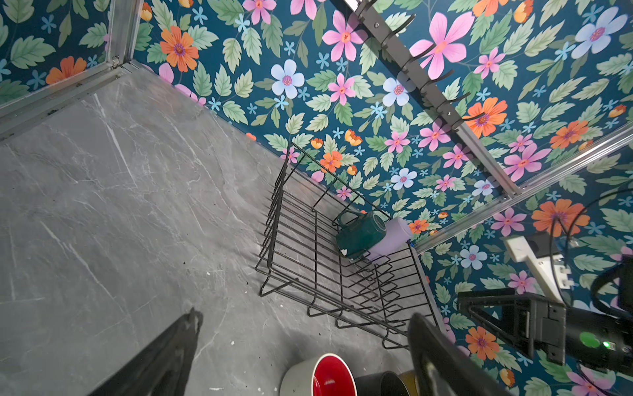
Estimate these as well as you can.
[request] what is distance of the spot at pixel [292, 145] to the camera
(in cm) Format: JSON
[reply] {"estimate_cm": 70.5}
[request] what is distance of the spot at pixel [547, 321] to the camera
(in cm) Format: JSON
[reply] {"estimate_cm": 25.6}
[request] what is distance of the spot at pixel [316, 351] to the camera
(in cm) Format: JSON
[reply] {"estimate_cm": 40.5}
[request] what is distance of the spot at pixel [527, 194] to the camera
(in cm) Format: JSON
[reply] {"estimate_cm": 77.1}
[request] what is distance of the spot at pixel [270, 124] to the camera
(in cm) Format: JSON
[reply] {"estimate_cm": 65.9}
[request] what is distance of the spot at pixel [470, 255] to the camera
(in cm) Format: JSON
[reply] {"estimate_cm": 84.4}
